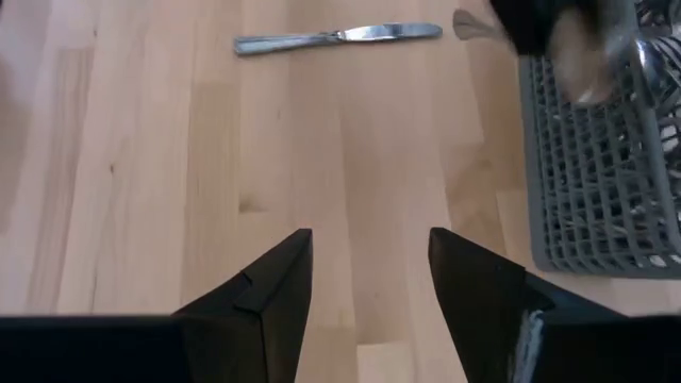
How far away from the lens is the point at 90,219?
0.293 metres

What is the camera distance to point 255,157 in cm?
31.7

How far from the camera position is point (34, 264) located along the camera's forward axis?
280 millimetres

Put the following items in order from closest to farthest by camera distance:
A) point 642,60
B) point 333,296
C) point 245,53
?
point 642,60 → point 333,296 → point 245,53

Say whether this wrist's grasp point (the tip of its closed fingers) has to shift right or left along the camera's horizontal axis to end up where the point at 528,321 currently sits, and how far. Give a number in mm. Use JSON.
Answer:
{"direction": "right", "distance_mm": 21}

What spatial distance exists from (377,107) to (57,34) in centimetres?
32.2

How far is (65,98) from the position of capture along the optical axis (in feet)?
1.047

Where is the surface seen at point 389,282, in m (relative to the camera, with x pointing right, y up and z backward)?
(0.043, -0.080, -0.296)

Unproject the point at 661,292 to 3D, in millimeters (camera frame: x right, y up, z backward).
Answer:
(291, -93, -309)

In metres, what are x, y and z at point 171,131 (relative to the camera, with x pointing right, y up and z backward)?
(-0.156, 0.053, -0.318)

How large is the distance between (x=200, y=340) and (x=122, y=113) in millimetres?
347

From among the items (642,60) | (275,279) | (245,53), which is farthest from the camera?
(245,53)

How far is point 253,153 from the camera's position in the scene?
318 millimetres

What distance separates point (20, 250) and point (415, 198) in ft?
1.109

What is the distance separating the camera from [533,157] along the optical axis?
1.014ft

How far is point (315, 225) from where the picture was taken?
305 mm

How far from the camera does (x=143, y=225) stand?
29.5 cm

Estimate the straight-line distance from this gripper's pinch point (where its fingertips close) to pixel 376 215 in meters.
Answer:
0.203

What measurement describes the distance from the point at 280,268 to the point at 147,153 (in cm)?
28.8

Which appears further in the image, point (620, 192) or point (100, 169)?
point (100, 169)

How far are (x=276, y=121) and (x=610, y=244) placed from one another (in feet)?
0.913

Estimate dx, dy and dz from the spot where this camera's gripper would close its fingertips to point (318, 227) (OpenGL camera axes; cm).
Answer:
(-2.9, -1.5, -19.6)

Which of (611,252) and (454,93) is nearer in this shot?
(611,252)

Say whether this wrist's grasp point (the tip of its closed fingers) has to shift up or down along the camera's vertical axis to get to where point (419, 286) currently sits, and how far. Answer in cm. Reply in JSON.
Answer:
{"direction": "down", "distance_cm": 6.6}

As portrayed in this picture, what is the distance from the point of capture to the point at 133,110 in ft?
1.052

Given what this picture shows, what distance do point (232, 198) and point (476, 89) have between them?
26.3 centimetres

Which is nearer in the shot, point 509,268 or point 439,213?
point 509,268
